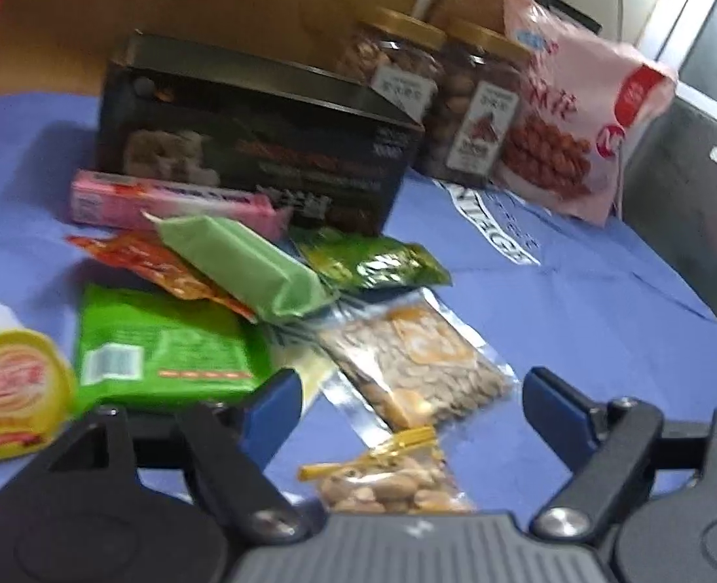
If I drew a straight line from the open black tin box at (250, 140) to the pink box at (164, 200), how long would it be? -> 6.0cm
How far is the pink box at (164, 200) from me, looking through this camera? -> 24.3cm
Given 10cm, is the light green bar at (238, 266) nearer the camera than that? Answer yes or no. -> No
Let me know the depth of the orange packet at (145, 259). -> 19.6cm
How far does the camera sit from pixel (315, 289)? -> 22.5cm
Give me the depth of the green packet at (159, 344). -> 17.2cm
